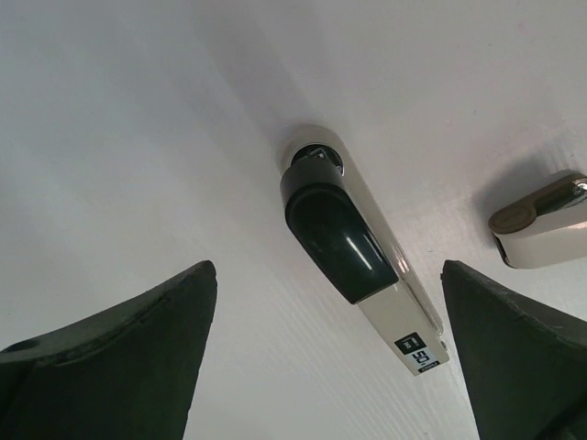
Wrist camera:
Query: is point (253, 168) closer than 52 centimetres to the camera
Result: yes
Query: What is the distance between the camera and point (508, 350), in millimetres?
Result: 89 millimetres
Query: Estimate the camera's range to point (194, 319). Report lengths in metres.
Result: 0.127 metres
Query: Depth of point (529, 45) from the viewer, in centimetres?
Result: 18.7 centimetres
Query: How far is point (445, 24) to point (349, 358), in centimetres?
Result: 20.5 centimetres
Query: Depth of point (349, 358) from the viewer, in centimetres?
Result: 25.9 centimetres
